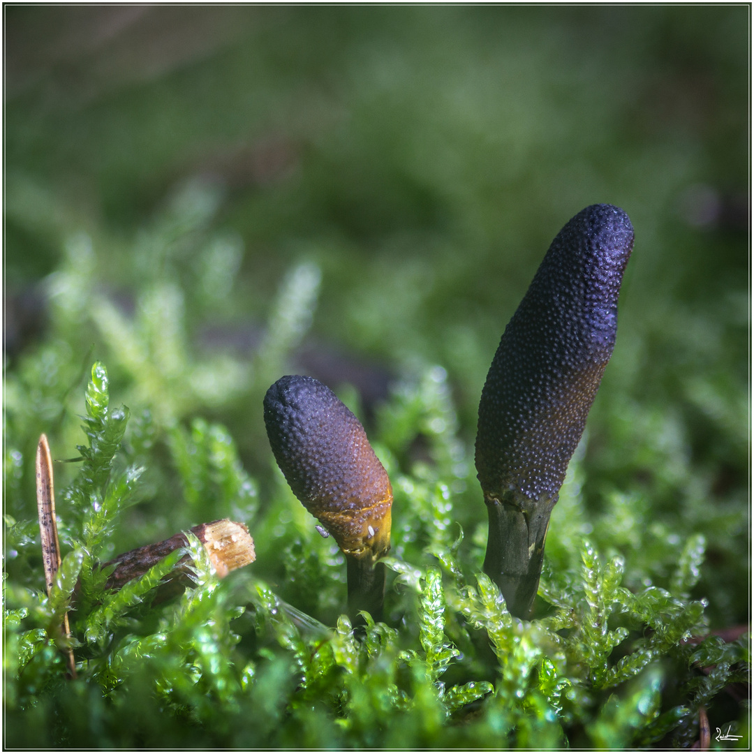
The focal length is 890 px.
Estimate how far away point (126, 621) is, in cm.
8.0
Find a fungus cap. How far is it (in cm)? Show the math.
Position in the image: (552, 360)
Opposite edges: (500, 500), (606, 204)
Apparent size = √((606 - 500)² + (500 - 204)²) = 314 px
Physical size ≈ 2.5 cm
Distance = focal length · physical size / apparent size = 890 · 2.5 / 314 = 7.1 cm
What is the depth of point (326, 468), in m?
0.071
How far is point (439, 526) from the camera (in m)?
0.089
